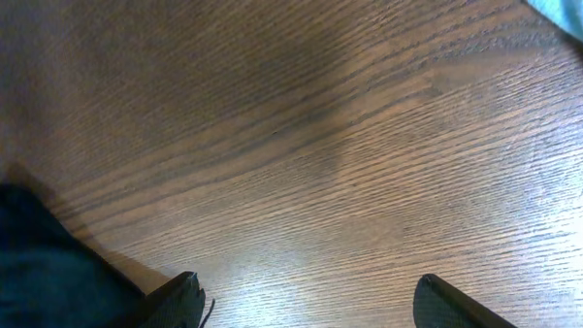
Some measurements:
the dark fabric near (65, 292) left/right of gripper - left
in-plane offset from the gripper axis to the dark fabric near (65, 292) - left: 6.9 inches, down: 4.0 inches
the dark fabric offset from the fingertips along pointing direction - 3.8 inches
